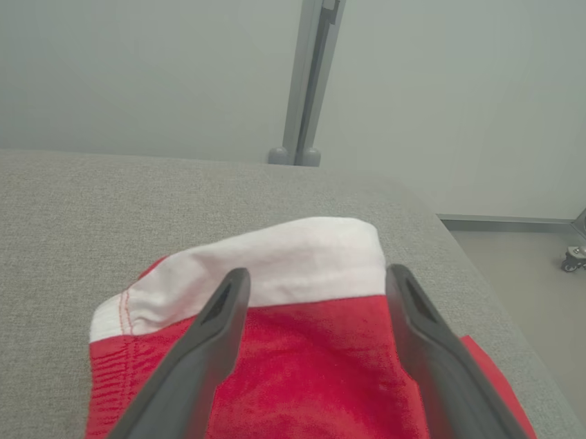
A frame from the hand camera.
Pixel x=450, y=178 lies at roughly 845mm from the camera.
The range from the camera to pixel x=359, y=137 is 735mm.
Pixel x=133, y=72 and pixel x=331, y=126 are 363mm apart.
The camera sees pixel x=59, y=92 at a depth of 586mm.
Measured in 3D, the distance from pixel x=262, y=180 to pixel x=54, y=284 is 212mm.
